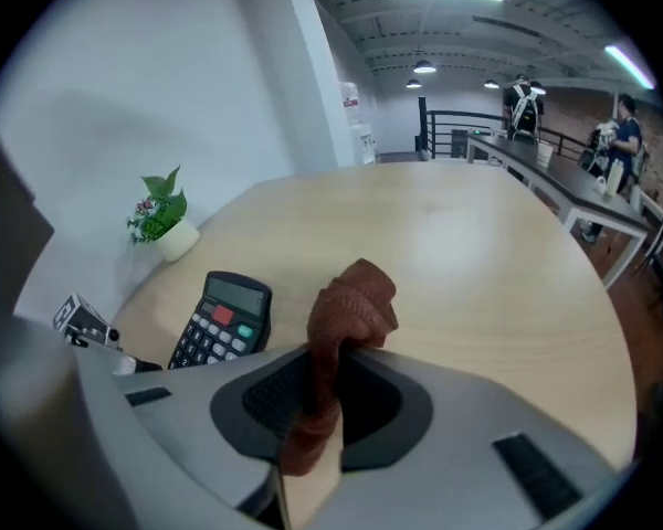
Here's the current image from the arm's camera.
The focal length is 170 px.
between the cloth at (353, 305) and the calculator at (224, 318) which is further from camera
The calculator.
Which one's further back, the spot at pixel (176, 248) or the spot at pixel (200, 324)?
The spot at pixel (176, 248).
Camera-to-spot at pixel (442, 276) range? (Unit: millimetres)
About 172 mm.
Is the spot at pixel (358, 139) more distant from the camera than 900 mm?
Yes.
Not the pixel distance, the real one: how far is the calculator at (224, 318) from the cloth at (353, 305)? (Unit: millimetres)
About 140 mm.
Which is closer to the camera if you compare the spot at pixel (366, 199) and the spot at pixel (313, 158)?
The spot at pixel (366, 199).
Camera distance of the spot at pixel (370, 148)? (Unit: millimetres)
About 1580 mm.
